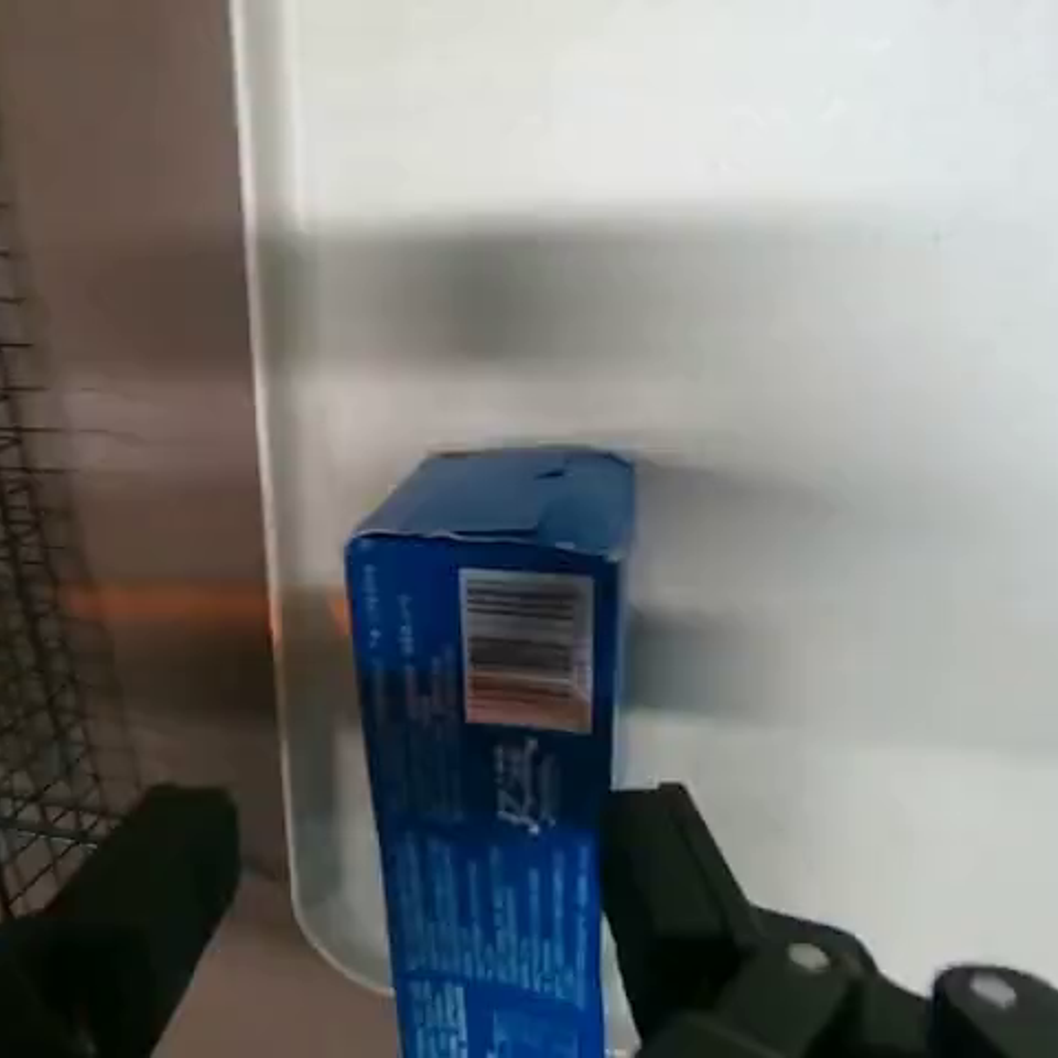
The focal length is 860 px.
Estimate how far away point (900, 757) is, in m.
0.22
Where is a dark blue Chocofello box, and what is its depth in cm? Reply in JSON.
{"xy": [483, 574], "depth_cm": 16.2}
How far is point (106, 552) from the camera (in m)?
0.27
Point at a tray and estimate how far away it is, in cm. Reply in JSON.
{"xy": [827, 263], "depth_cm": 18.2}
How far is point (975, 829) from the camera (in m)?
0.22
